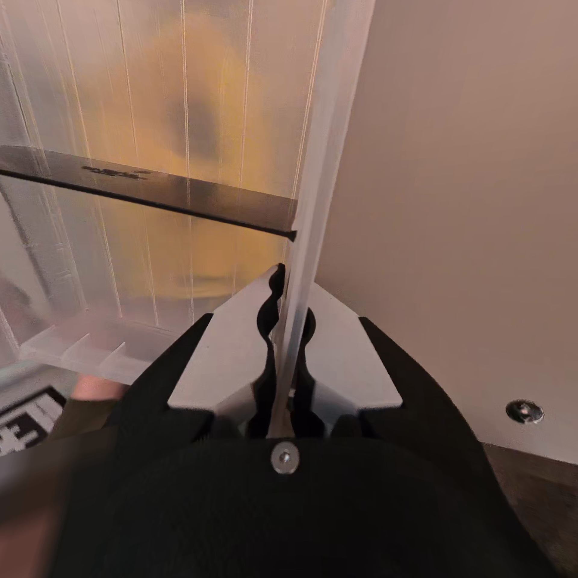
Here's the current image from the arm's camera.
A string stretched from the surface at (89, 392) to the surface at (451, 207) would measure 29.9 inches.
Of the pair the surface at (572, 100) and the surface at (234, 366), the one farther out is the surface at (572, 100).
The range from the camera to the surface at (186, 91) is 5.0 inches.
Relative to the camera, the surface at (184, 48) sits at a depth of 4.6 inches.
The depth of the surface at (451, 207) is 10.5 inches.
